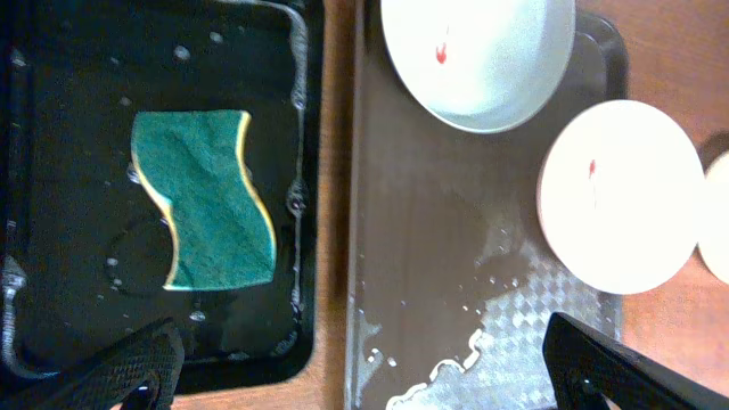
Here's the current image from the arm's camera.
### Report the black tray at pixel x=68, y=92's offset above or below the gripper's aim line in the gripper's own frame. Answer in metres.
0.034 m up

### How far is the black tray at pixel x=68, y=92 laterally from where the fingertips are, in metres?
0.188 m left

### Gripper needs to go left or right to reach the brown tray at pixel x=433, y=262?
right

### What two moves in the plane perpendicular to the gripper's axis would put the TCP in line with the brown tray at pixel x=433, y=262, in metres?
0.058 m right, 0.112 m down

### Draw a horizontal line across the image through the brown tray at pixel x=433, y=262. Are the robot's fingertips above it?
no

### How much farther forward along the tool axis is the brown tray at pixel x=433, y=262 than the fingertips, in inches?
7.6 in

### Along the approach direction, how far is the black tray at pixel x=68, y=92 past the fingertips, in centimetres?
16.9 cm

